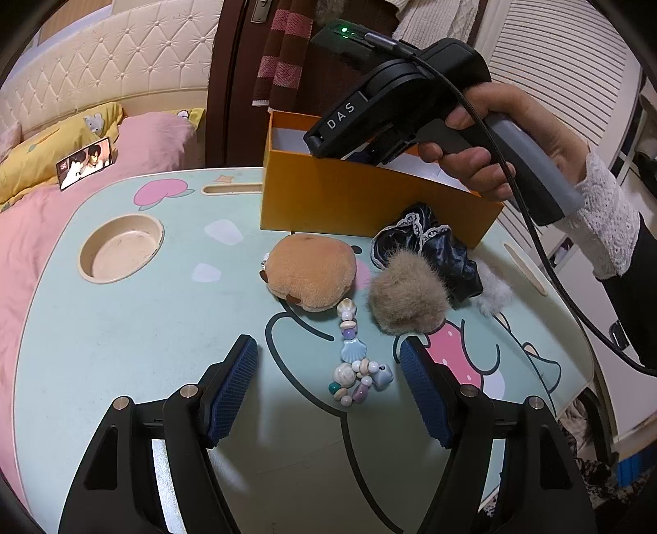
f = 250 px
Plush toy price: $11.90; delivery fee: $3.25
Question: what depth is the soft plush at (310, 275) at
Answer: 13.2 centimetres.

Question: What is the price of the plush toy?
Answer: $11.90

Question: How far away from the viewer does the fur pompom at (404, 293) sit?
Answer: 12.4 centimetres.

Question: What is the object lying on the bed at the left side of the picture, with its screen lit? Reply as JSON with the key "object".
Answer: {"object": "phone"}

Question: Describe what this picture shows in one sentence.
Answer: A black gripper with blue pads reaches over a pale table holding a plush toy, furry pompoms, a string of beads and an orange box, while a hand holds a dark device marked DATA beside a bed.

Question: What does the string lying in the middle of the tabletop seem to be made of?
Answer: It seems to be made of beads in white, blue and other pale colours.

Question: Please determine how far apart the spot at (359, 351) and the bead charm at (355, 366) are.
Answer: 0.8 centimetres.

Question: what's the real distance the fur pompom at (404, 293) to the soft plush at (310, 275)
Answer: 4.9 centimetres.

